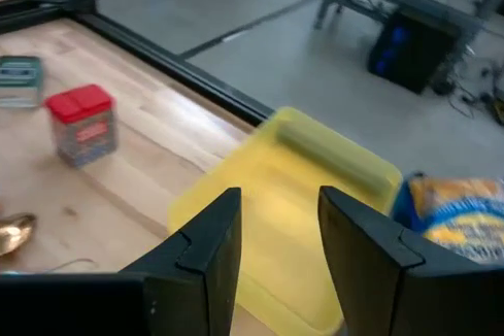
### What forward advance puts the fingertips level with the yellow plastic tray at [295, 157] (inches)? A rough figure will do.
approximately 15 in

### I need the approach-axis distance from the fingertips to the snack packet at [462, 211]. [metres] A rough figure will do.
approximately 0.22 m

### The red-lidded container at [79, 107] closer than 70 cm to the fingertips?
yes

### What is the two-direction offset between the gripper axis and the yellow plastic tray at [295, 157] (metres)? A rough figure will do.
0.05 m right; 0.13 m down

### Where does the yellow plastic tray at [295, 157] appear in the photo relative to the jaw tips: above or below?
above

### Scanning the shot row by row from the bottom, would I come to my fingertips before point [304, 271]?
no

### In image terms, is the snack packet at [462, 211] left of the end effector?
no

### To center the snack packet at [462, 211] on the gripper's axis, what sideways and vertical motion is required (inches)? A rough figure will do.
8 in right; 5 in down

